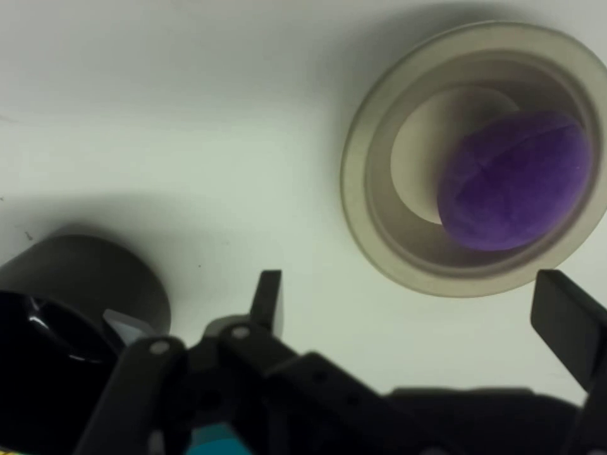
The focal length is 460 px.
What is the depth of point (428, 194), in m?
0.296
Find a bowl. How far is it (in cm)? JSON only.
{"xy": [353, 182], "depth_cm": 25.4}
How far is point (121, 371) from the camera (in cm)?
10.0
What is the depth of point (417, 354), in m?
0.352
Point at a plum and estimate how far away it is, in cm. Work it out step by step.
Pixel: (515, 182)
Endpoints: (484, 126), (544, 234)
Size in pixels = √((544 − 484)² + (234 − 126)²) = 124 px
True size ≈ 6.2 cm
Depth = focal length × true size / size in pixels = 460 × 6.2 / 124 = 23.0 cm
